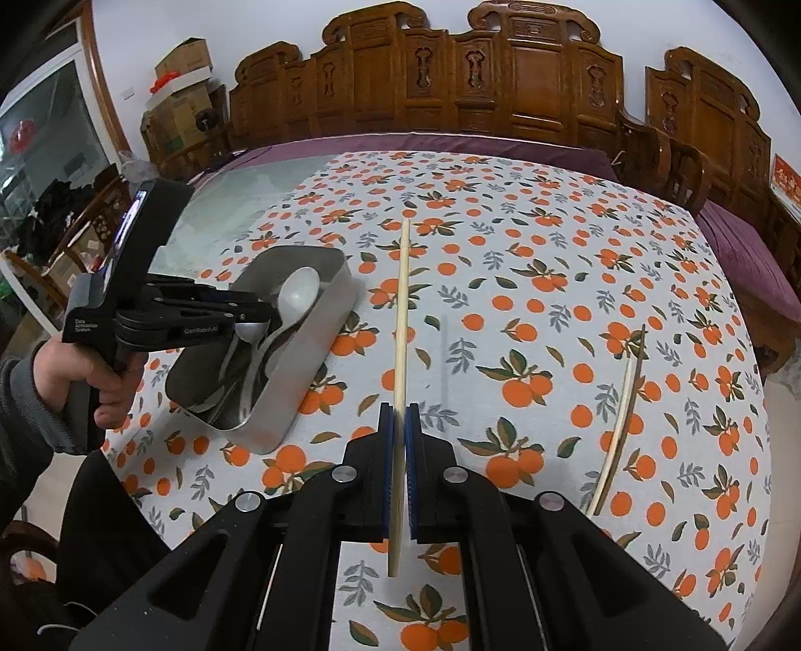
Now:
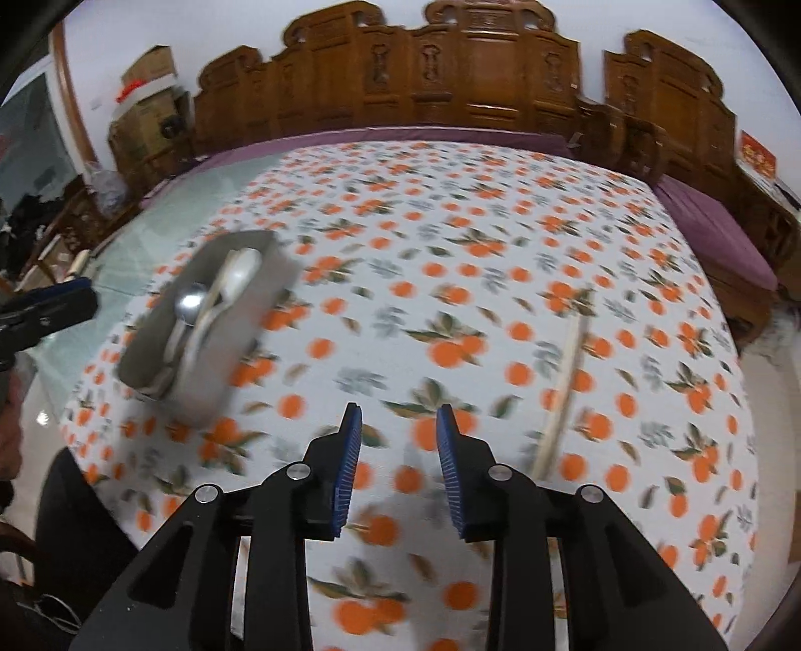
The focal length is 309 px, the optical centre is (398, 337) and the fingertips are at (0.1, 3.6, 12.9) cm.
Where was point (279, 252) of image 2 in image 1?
[342, 271]
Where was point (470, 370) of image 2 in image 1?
[539, 410]
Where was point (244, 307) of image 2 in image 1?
[311, 329]
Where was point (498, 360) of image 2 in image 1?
[564, 401]
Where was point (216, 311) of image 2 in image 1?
[281, 332]
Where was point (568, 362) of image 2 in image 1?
[624, 405]
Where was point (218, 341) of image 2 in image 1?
[286, 365]
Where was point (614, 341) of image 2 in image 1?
[662, 385]
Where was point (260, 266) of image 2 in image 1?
[327, 286]
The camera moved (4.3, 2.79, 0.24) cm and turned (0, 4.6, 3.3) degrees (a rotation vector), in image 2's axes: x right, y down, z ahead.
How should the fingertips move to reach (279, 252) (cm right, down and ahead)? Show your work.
Same point in image 1: (342, 271)
Lens distortion: too large to triangulate
Estimated depth ≈ 28.8 cm
Right of the camera ≈ -12.1 cm
Down from the camera ≈ -8.6 cm
From the fingertips = (right, down, depth) - fingertips = (-12.1, -8.6, 28.8) - (0.1, 3.6, 12.9) = (-12.2, -12.2, 15.9) cm
Between the fingers? no
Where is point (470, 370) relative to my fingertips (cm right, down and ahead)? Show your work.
Same point in image 1: (539, 410)
Lens distortion: too large to triangulate
Estimated depth ≈ 23.3 cm
Right of the camera ≈ 5.6 cm
Down from the camera ≈ 2.5 cm
From the fingertips = (right, down, depth) - fingertips = (5.6, 2.5, 23.3) - (0.1, 3.6, 12.9) = (5.5, -1.1, 10.4) cm
Between the fingers? no
